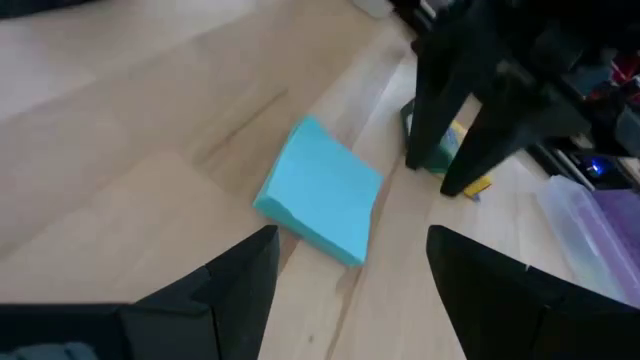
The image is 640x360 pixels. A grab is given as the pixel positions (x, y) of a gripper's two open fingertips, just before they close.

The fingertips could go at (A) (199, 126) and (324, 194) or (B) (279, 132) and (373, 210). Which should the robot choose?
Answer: B

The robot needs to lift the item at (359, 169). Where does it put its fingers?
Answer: [[268, 153], [373, 213]]

